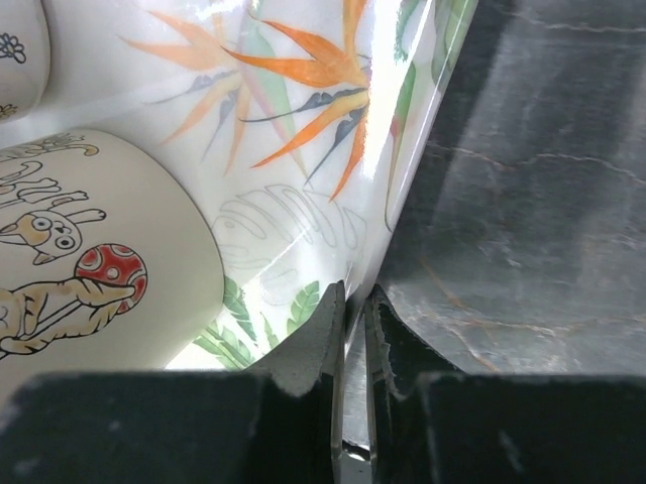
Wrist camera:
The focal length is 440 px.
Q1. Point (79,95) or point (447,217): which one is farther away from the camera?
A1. point (79,95)

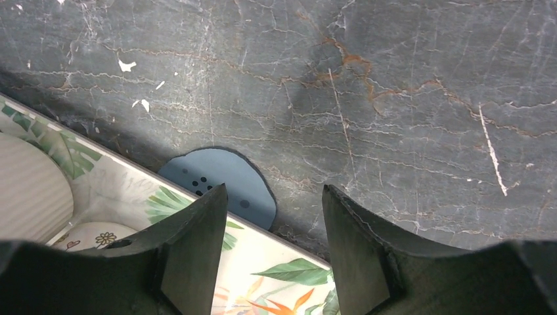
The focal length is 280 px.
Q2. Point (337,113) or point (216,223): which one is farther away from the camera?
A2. point (337,113)

